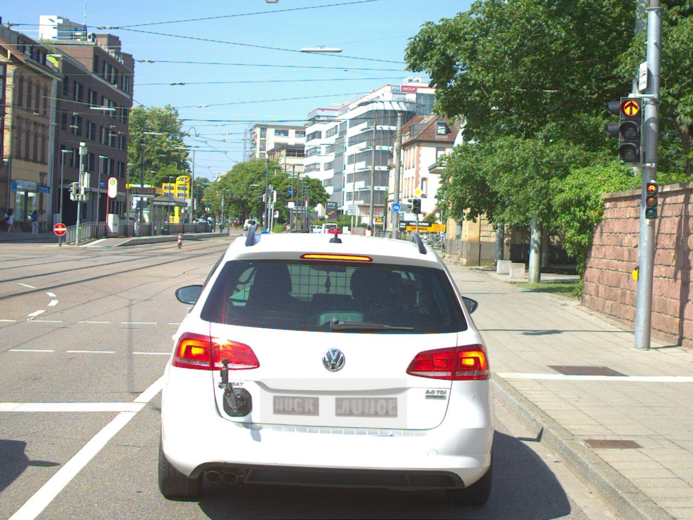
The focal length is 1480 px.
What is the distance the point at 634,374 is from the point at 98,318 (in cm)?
902

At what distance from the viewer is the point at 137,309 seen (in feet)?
78.5

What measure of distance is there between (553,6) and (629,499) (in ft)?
65.9

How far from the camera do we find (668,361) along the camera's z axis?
17.0 meters

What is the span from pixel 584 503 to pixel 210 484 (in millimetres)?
2108

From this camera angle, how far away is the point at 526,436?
11.1m

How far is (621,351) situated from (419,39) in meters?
14.8

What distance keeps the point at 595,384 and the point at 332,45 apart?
4887 centimetres

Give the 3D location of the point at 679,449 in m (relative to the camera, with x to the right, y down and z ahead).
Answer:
(2.17, 1.22, 9.66)

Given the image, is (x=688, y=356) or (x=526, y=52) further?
(x=526, y=52)

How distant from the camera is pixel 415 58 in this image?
110ft

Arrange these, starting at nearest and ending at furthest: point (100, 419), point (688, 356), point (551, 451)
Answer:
point (551, 451) → point (100, 419) → point (688, 356)

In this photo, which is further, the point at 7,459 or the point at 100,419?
the point at 100,419

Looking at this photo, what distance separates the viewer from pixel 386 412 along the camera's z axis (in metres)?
7.10

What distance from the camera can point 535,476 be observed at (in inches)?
362

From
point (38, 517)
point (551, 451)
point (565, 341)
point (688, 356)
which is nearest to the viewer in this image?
point (38, 517)

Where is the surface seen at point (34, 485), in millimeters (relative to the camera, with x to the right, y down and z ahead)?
(-1773, 1271, 8461)

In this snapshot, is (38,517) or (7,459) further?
(7,459)

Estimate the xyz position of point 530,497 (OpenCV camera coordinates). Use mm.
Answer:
(1051, 1349, 8477)

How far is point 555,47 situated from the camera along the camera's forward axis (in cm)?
3003

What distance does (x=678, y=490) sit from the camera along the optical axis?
8112 mm

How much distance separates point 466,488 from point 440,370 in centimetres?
63

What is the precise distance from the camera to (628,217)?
957 inches
